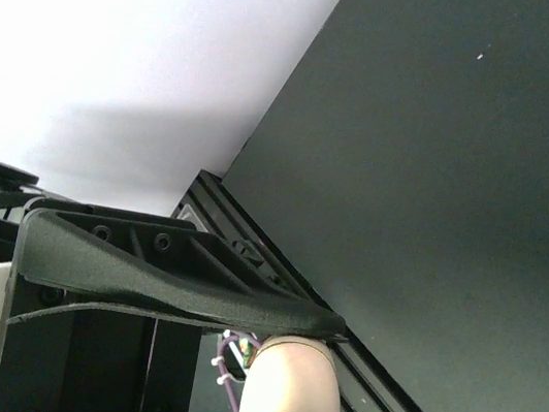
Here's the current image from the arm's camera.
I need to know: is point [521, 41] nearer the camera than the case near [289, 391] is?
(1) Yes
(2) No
(2) No
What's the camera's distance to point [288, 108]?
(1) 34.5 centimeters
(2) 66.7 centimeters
(2) 66.7 centimeters
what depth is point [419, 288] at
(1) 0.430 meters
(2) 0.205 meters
(1) 0.430 meters
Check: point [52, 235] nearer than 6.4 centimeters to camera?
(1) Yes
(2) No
(2) No
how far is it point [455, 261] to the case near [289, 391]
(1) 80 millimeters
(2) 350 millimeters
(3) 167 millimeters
(2) 350 millimeters
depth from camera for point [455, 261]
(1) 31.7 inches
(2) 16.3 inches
(2) 16.3 inches
